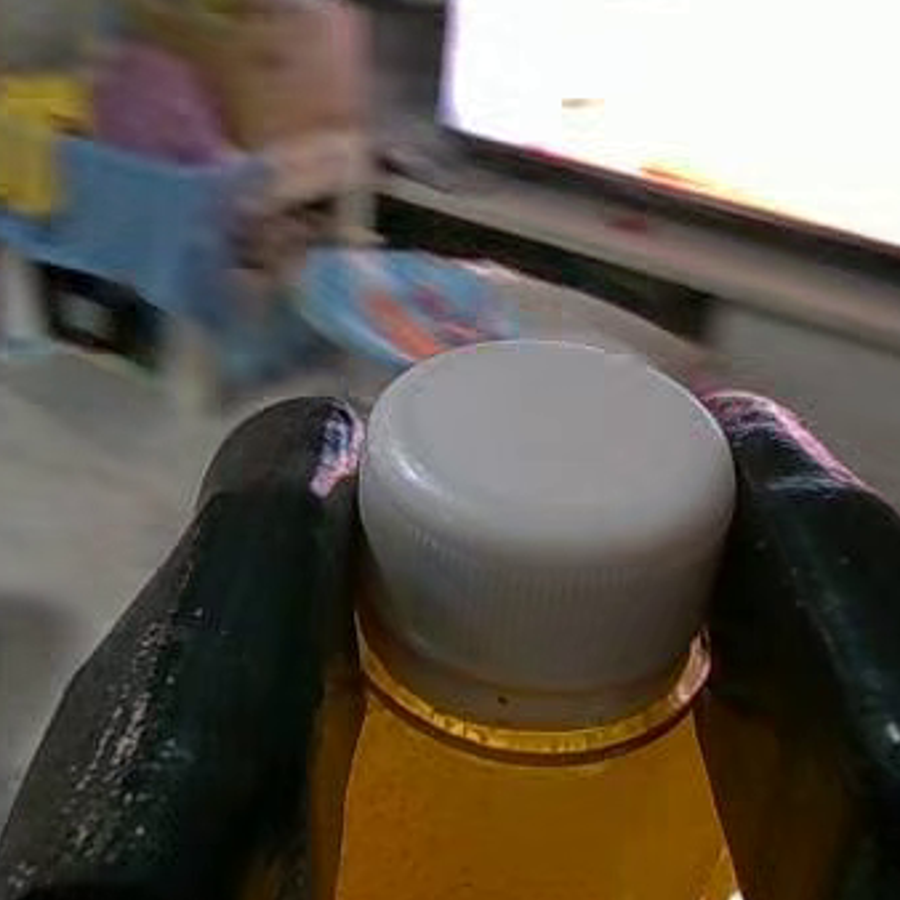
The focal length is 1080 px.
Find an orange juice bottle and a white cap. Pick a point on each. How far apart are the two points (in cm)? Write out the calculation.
Orange juice bottle: pixel (536, 882), depth ≈ 8.8 cm
White cap: pixel (549, 483), depth ≈ 7.6 cm
Difference in the image plane ≈ 3.4 cm
Depth difference = 8.8 - 7.6 = 1.2 cm
Straight-line distance = √(difference in the image plane² + depth difference²) = √(3.4² + 1.2²) = 3.6 cm
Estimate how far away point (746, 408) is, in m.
0.091
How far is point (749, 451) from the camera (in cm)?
8.3
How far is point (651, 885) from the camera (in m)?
0.090
